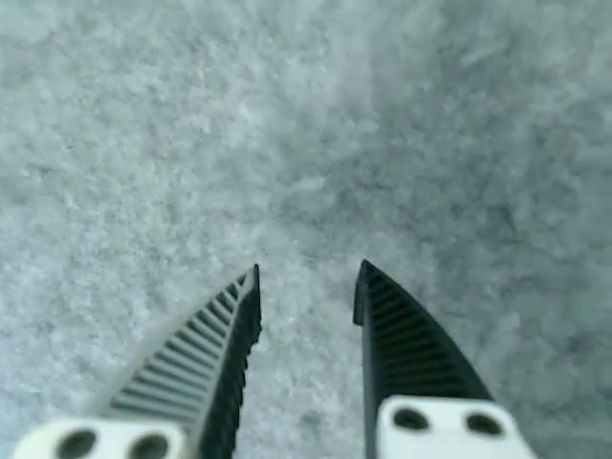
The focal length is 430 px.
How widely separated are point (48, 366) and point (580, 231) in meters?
0.200

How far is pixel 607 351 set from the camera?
0.143 m

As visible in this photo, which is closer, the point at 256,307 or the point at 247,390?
the point at 256,307

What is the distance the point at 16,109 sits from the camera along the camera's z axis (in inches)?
6.22

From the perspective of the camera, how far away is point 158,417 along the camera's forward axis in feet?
0.254

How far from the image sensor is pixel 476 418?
0.075 m

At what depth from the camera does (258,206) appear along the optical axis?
0.501 feet

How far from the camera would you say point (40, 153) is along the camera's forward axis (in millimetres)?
160

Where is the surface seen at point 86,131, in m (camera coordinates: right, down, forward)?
(-0.079, -0.036, 0.157)

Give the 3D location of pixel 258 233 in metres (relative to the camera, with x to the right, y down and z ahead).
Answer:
(-0.016, 0.001, 0.154)

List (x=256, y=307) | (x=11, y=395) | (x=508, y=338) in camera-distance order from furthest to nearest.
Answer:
1. (x=11, y=395)
2. (x=508, y=338)
3. (x=256, y=307)

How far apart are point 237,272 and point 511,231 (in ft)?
0.310

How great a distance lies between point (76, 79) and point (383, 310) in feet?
0.436

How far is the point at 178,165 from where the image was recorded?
15.5cm

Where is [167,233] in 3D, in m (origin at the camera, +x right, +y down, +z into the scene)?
(-0.050, 0.001, 0.159)

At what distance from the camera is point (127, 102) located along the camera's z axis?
15.3cm

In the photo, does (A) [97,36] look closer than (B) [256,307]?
No

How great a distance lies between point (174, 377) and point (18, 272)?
11.7 cm

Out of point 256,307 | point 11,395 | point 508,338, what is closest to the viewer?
point 256,307

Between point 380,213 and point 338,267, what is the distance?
0.078 ft

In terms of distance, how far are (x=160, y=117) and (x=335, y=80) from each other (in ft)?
0.205

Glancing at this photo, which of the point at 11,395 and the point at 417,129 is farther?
the point at 11,395

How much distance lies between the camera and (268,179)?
0.495 ft
